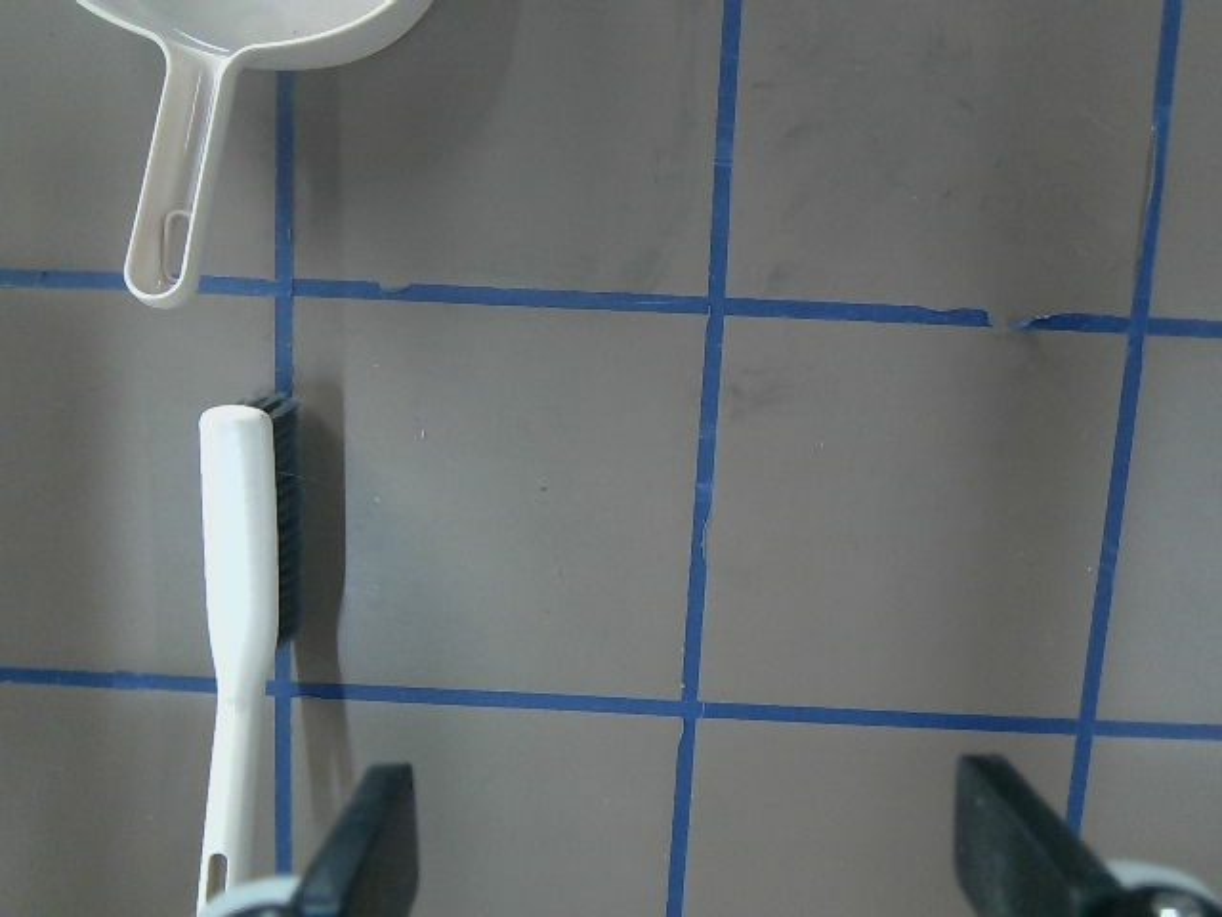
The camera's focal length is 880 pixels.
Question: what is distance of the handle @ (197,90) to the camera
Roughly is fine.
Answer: 47 cm.

